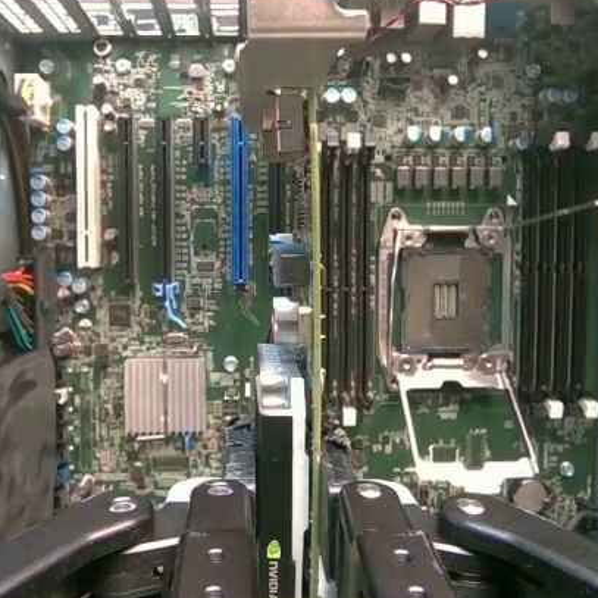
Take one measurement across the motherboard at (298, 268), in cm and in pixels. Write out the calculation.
True size ≈ 30.2 cm
Endpoints: (60, 272), (596, 265)
Size in the image = √((596 − 60)² + (272 − 265)²) = 536 px
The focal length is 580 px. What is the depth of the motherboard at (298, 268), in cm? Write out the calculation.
Distance from the camera = focal length × true size ÷ size in the image = 580 × 30.2 ÷ 536 = 32.7 cm
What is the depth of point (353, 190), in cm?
32.1
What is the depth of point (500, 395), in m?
0.331
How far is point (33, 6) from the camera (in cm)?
26.8
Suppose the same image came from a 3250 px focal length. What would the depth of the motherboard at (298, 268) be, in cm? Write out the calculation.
Distance from the camera = focal length × true size ÷ size in the image = 3250 × 30.2 ÷ 536 = 183.1 cm
